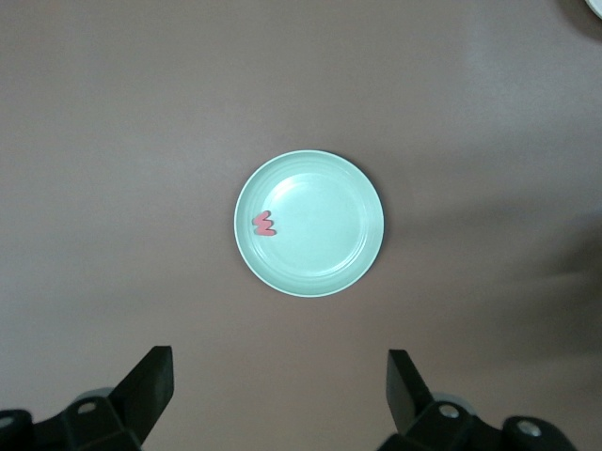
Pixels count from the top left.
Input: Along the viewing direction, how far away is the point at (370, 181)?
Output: 49.5 centimetres
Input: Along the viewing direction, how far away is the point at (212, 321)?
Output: 55.3 centimetres
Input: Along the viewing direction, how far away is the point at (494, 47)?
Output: 45.3 centimetres
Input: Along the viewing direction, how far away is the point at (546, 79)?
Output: 45.5 centimetres
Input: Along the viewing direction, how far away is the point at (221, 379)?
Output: 57.1 centimetres
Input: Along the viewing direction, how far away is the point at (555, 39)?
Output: 44.7 centimetres
